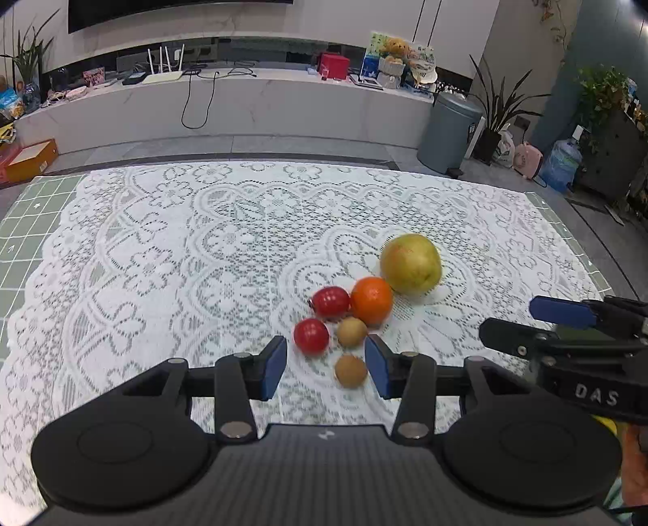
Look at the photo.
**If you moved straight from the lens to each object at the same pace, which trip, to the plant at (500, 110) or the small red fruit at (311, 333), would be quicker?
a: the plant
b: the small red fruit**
b

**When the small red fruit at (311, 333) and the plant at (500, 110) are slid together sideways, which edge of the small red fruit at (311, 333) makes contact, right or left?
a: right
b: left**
a

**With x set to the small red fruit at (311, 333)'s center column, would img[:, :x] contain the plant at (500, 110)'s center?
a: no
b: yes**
a

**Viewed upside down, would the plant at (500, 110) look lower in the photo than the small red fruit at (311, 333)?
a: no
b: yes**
b

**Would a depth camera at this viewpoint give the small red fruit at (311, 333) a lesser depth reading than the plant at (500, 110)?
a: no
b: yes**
b

